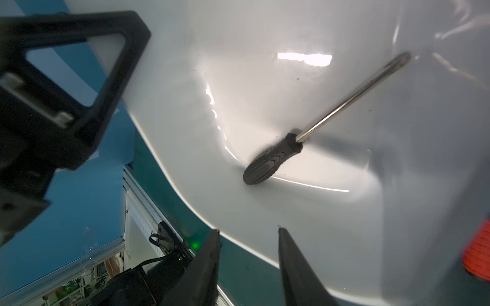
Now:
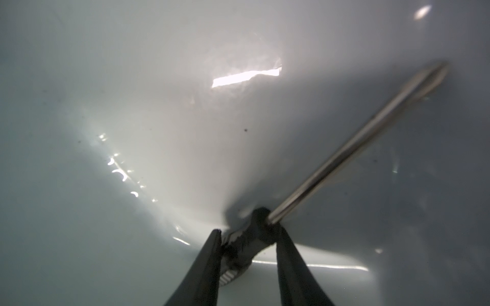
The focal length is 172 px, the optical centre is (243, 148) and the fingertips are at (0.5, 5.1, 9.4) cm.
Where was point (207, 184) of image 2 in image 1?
[261, 112]
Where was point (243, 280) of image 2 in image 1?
[263, 188]
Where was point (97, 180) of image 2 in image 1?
[196, 98]
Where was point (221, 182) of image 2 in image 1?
[271, 111]
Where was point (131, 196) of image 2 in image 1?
[211, 114]
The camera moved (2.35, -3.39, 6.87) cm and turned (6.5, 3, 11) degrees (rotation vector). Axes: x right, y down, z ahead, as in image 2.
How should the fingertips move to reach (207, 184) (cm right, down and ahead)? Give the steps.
In image 1: (261, 112)
Lens distortion: small, but non-square pixels can throw off triangulation
Depth ~ 9.6 cm
Right of the camera = (x - centre x) * depth / focal length = (207 - 243) * 9.6 / 172 = -2.0 cm
Down from the camera = (y - centre y) * depth / focal length = (184 - 148) * 9.6 / 172 = 2.0 cm
Offset = (right, down, depth) - fingertips = (-2.0, 2.0, 9.6) - (0.5, 5.1, 9.4) = (-2.5, -3.1, 0.2) cm
If I closed now, would that point be between the fingertips? no
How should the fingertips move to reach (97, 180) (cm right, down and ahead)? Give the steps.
In image 1: (196, 98)
Lens distortion: small
Corrected for the turn = (196, 98) rotated by (-6.5, -3, -11) degrees = (181, 128)
Shift in x = 181 - 97 = 84 px
Pixels from centre = 181 - 243 = -62 px
Depth = (focal length * move right - pixels from centre * move ahead) / shift = (172 * 2.35 - (-62) * 6.87) / 84 = (404.2 - (-425.94)) / 84 = 830.14 / 84 = 9.9 cm
Right of the camera ~ -8.5 cm
Down from the camera ~ 1.7 cm
Offset = (right, down, depth) - fingertips = (-8.5, 1.7, 9.9) - (0.5, 5.1, 9.4) = (-9.0, -3.4, 0.5) cm
If I closed now, would that point be between the fingertips? no
